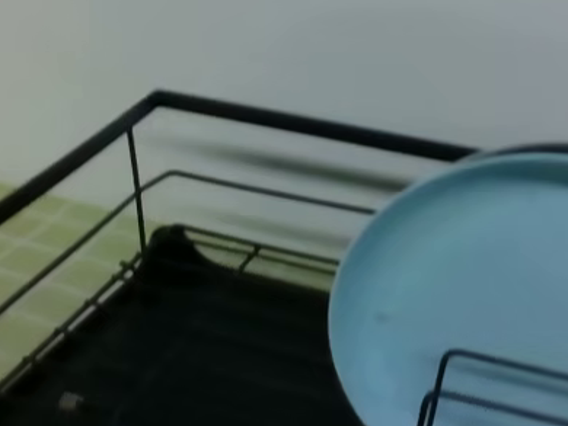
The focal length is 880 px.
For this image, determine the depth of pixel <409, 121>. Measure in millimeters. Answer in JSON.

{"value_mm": 464}

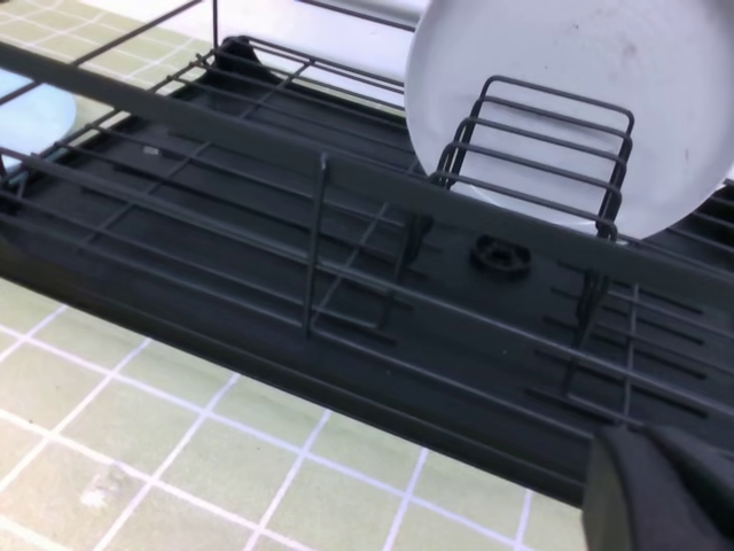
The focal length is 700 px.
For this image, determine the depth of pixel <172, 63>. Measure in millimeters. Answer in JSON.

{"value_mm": 485}

